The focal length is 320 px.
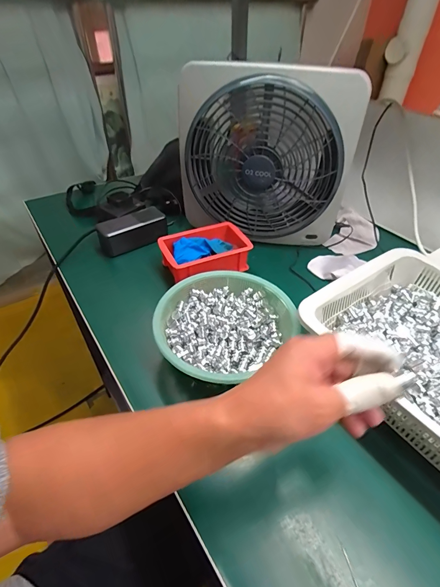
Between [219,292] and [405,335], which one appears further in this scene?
[219,292]

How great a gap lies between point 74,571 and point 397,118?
2.977 ft

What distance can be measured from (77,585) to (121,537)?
76 mm

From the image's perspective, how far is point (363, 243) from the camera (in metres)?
0.654

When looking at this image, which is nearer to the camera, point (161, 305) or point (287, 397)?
point (287, 397)

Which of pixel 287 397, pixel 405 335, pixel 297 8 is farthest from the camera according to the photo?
pixel 297 8

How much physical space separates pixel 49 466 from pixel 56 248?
68.5 centimetres

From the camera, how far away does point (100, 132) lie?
4.651 feet

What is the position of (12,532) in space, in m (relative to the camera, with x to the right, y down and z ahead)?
(-0.178, 0.205, 0.273)

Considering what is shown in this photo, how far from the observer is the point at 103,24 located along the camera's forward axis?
4.186 feet

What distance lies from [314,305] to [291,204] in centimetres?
26.5

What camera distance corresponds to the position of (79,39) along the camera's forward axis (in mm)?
1180

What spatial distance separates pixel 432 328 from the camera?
423mm

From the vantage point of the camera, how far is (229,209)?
24.97 inches

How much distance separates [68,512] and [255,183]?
51.5cm

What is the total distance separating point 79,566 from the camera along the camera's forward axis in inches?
17.66

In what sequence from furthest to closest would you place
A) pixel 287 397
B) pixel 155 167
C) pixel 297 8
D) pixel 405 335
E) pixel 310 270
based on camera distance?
pixel 297 8, pixel 155 167, pixel 310 270, pixel 405 335, pixel 287 397

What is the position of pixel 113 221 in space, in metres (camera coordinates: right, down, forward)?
(-0.206, -0.140, 0.615)

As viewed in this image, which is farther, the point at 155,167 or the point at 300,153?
the point at 155,167

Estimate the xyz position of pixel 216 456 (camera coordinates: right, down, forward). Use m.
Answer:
(-0.003, 0.126, 0.246)

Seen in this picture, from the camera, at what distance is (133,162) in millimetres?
1717

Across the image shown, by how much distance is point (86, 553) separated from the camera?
0.455 metres

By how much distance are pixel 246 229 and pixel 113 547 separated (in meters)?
0.575
